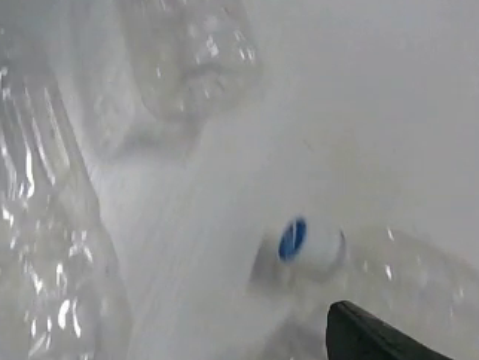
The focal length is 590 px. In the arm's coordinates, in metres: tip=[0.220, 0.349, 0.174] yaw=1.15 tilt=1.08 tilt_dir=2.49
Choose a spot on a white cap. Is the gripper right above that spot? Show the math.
White cap: pixel (308, 250)
Spot straight below the gripper: (43, 323)
Error right in the picture ≈ 0.127 m
Error up in the picture ≈ 0.039 m
Picture right, in the arm's axes = (cos(yaw), sin(yaw)) = (cos(1.15), sin(1.15)) = (0.408, 0.913)
Picture up, in the arm's axes = (-sin(yaw), cos(yaw)) = (-0.913, 0.408)
Move = error right · picture right + error up · picture up = 0.127 · (0.408, 0.913) + 0.039 · (-0.913, 0.408) = (0.016, 0.132) m
Goal = tip + move = (0.220, 0.349) + (0.016, 0.132) = (0.236, 0.481) m
Distance to move = √(0.016² + 0.132²) = 0.133 m
Lined up (within 0.02 m)? 0.133 ≥ 0.02, so no
